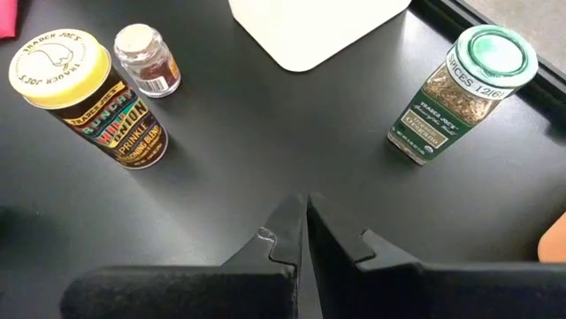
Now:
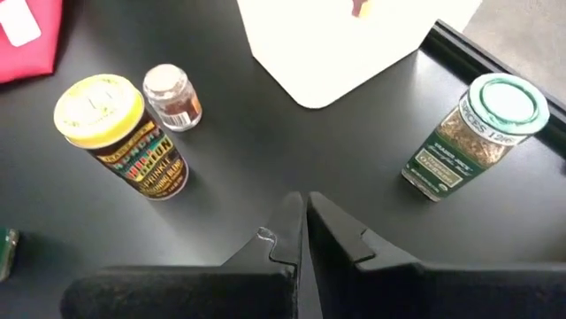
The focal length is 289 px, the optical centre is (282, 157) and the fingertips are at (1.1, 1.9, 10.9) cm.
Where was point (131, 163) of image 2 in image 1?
[102, 127]
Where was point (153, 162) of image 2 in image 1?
[127, 127]
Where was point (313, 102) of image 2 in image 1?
[298, 65]
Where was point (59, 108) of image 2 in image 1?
[14, 65]
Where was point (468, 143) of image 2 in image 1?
[454, 101]
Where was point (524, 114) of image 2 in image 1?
[513, 64]
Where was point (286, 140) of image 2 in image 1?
[271, 106]
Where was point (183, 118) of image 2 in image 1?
[160, 83]
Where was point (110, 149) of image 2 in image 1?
[76, 110]
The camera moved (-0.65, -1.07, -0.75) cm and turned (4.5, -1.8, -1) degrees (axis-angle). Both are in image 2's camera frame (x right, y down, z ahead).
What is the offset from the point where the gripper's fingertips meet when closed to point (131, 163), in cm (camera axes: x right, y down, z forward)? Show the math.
In image 1: (102, 127)
Lens distortion: small
Without the rotation = (102, 127) rotated by (-4.5, 1.8, 1) degrees = (116, 147)
Disparity in y = 147 − 163 = -16 px
Pixels from centre = 147 − 157 = -10 px
Depth = (focal length × move down − pixels from centre × move ahead) / disparity = (289 × (-1.07) − (-10) × (-0.75)) / (-16) = (-309.23 − 7.5) / (-16) = -316.73 / (-16) = 19.8 cm
Right of the camera = (x − centre x) × depth / focal length = (131 − 282) × 19.8 / 289 = -10.3 cm
Down from the camera = (y − centre y) × depth / focal length = (163 − 157) × 19.8 / 289 = 0.4 cm
From the fingertips = (right, down, depth) − fingertips = (-10.3, 0.4, 19.8) − (1.1, 1.9, 10.9) = (-11.4, -1.5, 8.9) cm
Between the fingers? no
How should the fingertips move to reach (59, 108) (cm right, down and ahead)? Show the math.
In image 1: (14, 65)
Lens distortion: small
Without the rotation = (14, 65) rotated by (-4.5, 1.8, 1) degrees = (37, 87)
Disparity in x = 37 − 59 = -22 px
Pixels from centre = 37 − 282 = -245 px
Depth = (focal length × move right − pixels from centre × move ahead) / disparity = (289 × (-0.65) − (-245) × (-0.75)) / (-22) = (-187.85 − 183.75) / (-22) = -371.6 / (-22) = 16.9 cm
Right of the camera ≈ -13.2 cm
Down from the camera ≈ -2.9 cm
From the fingertips = (right, down, depth) − fingertips = (-13.2, -2.9, 16.9) − (1.1, 1.9, 10.9) = (-14.3, -4.8, 6.0) cm
Between the fingers? no
